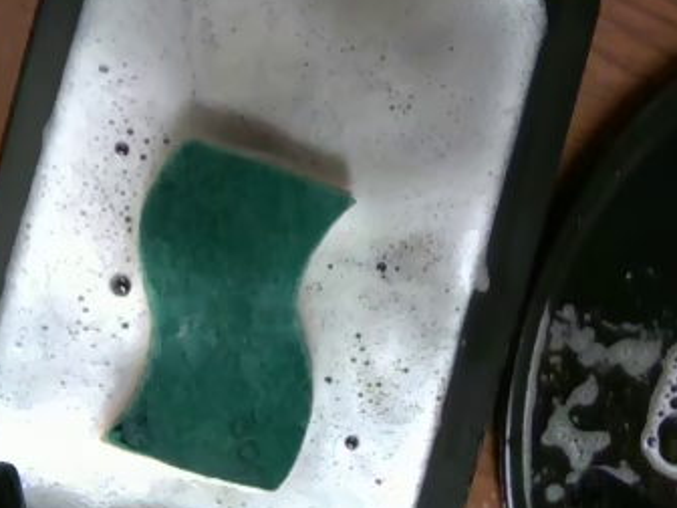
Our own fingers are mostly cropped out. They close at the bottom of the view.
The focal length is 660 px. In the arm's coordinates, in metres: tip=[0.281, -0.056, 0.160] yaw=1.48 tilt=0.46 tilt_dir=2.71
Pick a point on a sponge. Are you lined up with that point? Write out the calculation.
Sponge: at (234, 313)
Spot straight below the gripper: (229, 355)
Offset right in the image ~ 0.002 m
Offset up in the image ~ 0.015 m
Image right, in the arm's axes = (cos(yaw), sin(yaw)) = (cos(1.48), sin(1.48)) = (0.091, 0.996)
Image up, in the arm's axes = (-sin(yaw), cos(yaw)) = (-0.996, 0.091)
Move = offset right * image right + offset up * image up = 0.002 * (0.091, 0.996) + 0.015 * (-0.996, 0.091) = (-0.015, 0.003) m
Goal = tip + move = (0.281, -0.056) + (-0.015, 0.003) = (0.266, -0.053) m
Length of the move = sqrt((-0.015)**2 + 0.003**2) = 0.015 m
Lined up (within 0.02 m)? 0.015 < 0.02, so yes
